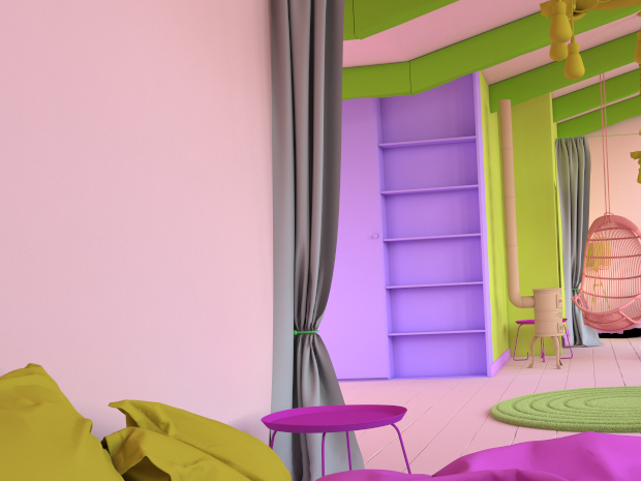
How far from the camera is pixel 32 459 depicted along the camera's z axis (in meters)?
1.74

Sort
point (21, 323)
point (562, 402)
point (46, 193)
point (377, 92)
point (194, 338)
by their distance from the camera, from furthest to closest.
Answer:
point (377, 92) → point (562, 402) → point (194, 338) → point (46, 193) → point (21, 323)

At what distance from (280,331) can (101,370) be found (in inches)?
63.1

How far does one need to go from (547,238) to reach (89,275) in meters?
8.61

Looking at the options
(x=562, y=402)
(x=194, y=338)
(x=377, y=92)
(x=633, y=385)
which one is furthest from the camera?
(x=377, y=92)

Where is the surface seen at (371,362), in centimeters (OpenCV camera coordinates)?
(51, 122, 908)

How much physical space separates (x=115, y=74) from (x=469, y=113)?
6427 millimetres

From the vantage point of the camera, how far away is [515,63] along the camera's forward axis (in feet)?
31.1

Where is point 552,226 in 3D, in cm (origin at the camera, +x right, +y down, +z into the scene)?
(276, -18, 1077)

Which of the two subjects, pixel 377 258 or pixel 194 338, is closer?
pixel 194 338

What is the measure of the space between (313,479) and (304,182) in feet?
4.69

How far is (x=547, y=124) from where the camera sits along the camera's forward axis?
426 inches

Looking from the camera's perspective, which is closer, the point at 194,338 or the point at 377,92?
the point at 194,338

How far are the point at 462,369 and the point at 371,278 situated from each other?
129 centimetres

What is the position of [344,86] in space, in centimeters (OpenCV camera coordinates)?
(23, -139, 843)

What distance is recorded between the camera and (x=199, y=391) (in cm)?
356

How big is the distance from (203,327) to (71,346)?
0.94 meters

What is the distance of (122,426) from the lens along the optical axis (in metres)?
2.98

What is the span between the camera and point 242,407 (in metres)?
3.98

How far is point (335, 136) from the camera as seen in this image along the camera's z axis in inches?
181

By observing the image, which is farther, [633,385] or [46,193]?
[633,385]

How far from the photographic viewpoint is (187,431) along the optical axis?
2.58m

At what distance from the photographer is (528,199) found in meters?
10.9
